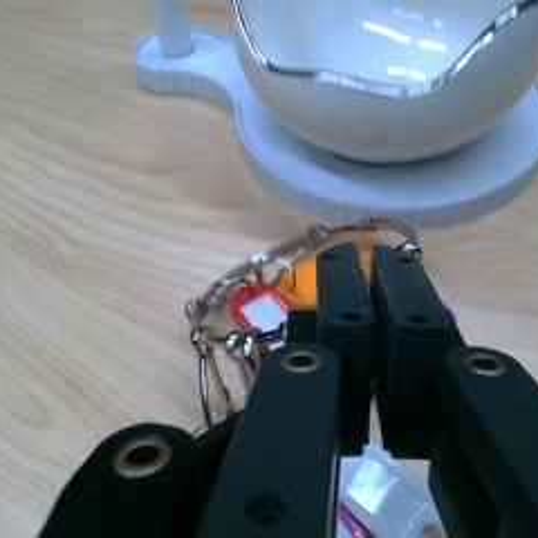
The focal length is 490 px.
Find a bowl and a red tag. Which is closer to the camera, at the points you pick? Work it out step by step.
Bowl: at (375, 101), depth ~ 17.5 cm
Red tag: at (256, 303), depth ~ 19.6 cm
Compare the depths: 17.5 < 19.6
Closer: bowl
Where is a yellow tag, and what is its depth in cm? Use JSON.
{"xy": [299, 279], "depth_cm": 20.7}
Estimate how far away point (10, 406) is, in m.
0.179
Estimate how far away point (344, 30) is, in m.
0.261
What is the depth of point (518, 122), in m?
0.247
